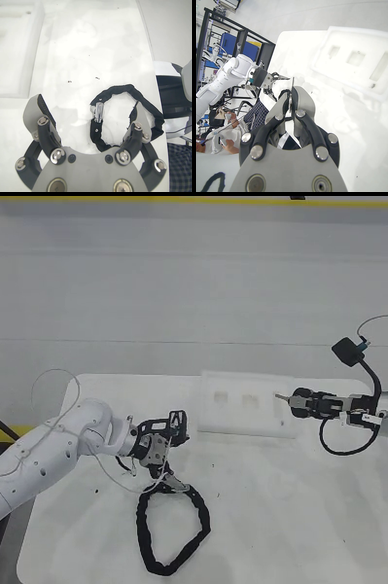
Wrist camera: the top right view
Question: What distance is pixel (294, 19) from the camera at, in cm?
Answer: The depth is 142.8 centimeters.

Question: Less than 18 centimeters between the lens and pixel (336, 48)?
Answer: no

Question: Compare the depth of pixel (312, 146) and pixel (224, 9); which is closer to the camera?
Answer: Pixel (312, 146) is closest.

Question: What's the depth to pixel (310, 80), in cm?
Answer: Its depth is about 45.7 centimeters.

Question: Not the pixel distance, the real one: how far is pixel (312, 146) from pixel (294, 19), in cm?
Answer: They're about 195.1 centimeters apart.

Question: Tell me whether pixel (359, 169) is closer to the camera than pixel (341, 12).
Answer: yes

